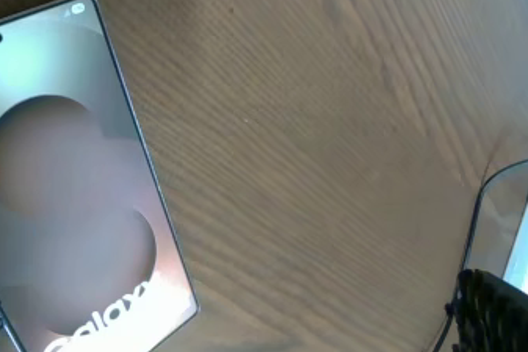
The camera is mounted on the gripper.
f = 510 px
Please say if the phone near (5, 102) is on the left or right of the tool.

Left

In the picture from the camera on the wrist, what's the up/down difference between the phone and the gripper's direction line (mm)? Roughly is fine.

Up: 2 mm

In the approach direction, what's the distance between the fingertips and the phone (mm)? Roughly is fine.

85 mm

